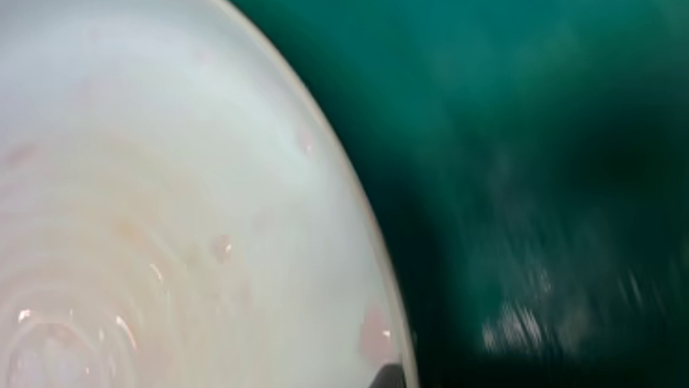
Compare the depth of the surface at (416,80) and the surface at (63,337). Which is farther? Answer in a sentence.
Seen from the camera, of the surface at (416,80) and the surface at (63,337) the further one is the surface at (63,337).
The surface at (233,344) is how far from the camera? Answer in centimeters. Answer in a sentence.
The camera sees the surface at (233,344) at a depth of 12.0 cm.
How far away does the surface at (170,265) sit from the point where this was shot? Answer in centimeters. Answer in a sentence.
The z-distance from the camera to the surface at (170,265) is 12.8 cm.
